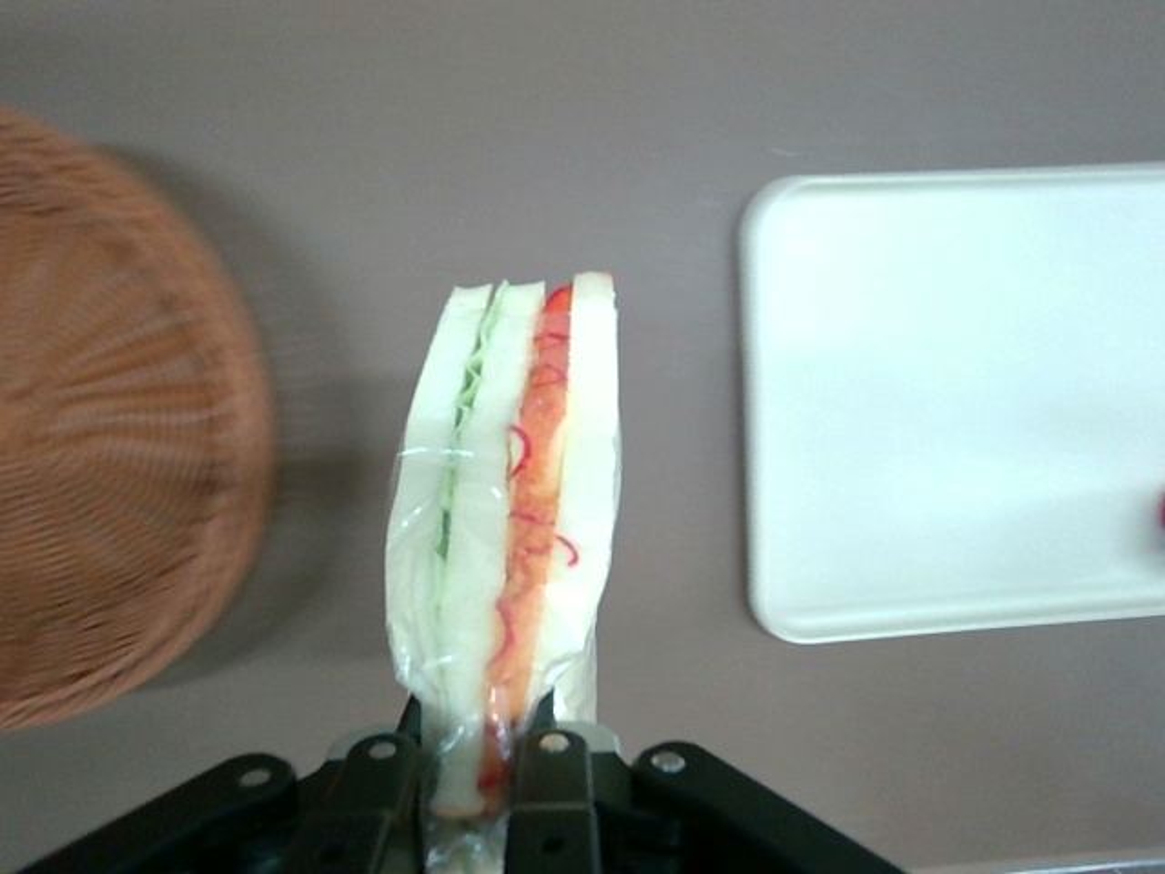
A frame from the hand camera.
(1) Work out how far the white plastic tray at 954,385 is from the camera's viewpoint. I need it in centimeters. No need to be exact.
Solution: around 41 cm
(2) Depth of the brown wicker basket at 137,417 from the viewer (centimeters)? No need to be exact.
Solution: around 37 cm
